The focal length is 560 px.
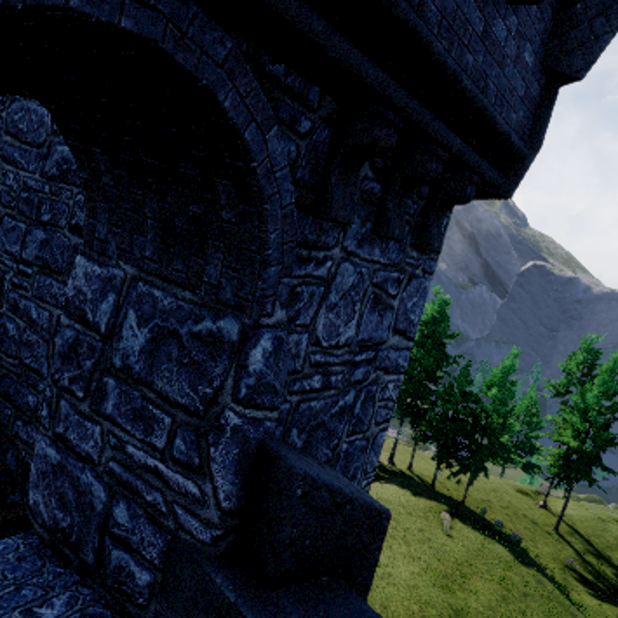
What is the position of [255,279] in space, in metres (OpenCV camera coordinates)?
(-0.38, -0.20, 3.86)

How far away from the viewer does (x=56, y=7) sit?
2.18 m

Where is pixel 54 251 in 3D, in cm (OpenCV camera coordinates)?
(-366, -82, 790)

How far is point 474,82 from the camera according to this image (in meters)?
4.65

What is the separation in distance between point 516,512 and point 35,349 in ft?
132

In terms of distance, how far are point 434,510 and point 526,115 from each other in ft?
96.6

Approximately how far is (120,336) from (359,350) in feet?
7.41

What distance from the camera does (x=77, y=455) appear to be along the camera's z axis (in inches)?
194

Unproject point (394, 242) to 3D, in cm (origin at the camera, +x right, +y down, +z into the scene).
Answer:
(82, -64, 544)

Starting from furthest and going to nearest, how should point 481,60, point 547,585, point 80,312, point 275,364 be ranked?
point 547,585, point 80,312, point 481,60, point 275,364

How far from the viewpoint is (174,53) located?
105 inches

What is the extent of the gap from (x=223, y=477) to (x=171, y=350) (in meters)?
1.05

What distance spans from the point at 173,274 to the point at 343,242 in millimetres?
1418

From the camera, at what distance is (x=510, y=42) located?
5045mm

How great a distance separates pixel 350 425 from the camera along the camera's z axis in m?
5.87

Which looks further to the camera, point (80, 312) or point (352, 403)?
point (352, 403)

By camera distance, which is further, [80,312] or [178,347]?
[80,312]

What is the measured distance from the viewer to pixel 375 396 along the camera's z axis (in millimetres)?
6174

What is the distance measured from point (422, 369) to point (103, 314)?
38.9 metres

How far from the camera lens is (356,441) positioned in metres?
6.11

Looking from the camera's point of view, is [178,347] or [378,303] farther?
[378,303]

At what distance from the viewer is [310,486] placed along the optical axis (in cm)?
384

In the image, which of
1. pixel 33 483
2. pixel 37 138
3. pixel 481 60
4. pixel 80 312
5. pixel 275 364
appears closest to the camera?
pixel 275 364
